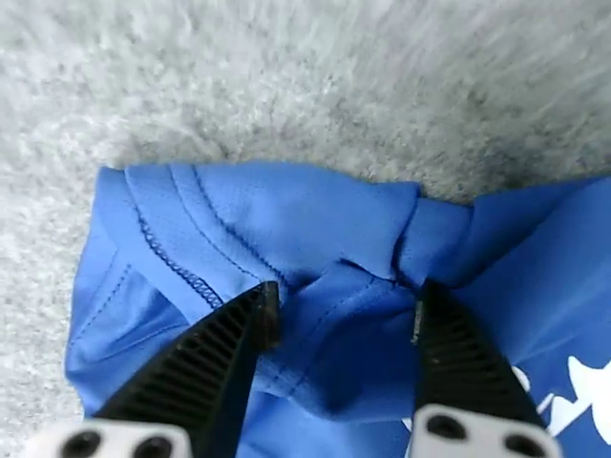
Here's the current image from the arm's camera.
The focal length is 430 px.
Looking through the camera, the spot at pixel (489,231) is about 124 mm away.
The camera sees the spot at pixel (286,364) at a depth of 134 mm.
In this image, the depth of the spot at pixel (383,269) is roughly 130 mm.
As the crow flies, the spot at pixel (319,228) to the spot at pixel (470,238) is 44 mm.
As the crow flies, the spot at pixel (489,231) to the spot at pixel (419,88) is 45 mm.
From the lens, the spot at pixel (319,228) is about 130 mm away.
The spot at pixel (470,238) lies at roughly 126 mm from the camera.
